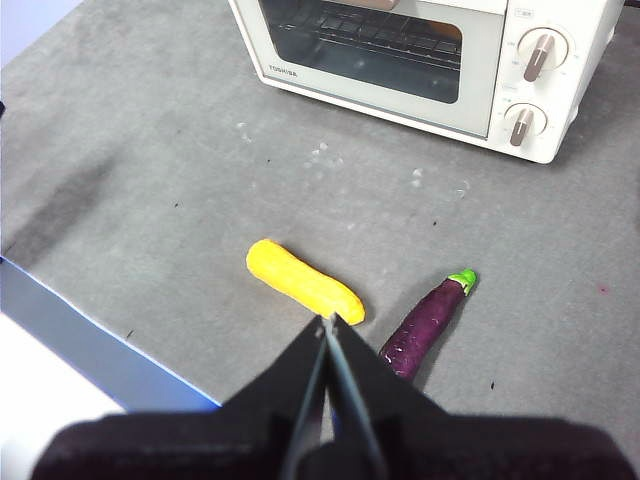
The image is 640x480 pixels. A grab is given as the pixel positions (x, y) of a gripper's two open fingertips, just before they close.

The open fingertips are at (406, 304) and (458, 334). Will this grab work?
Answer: Yes

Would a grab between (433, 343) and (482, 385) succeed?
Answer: No

